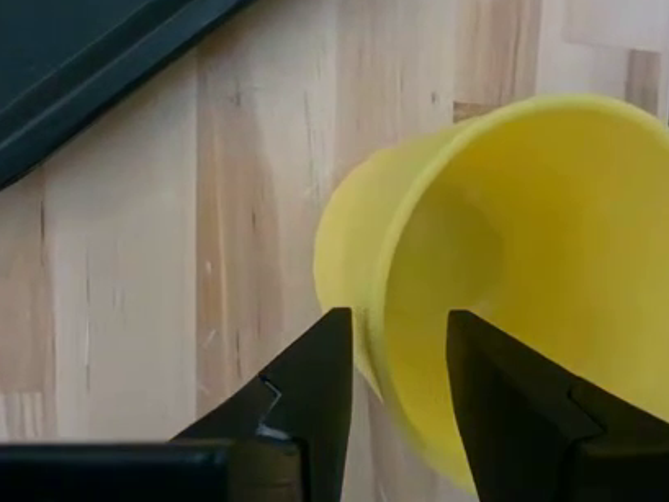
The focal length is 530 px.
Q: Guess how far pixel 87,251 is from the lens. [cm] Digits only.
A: 18.1
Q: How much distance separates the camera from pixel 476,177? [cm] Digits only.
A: 17.5
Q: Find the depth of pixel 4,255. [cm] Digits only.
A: 17.5
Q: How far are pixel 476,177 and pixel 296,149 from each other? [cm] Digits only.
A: 6.6
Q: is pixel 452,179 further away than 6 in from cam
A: yes
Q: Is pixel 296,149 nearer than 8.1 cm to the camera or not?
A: no
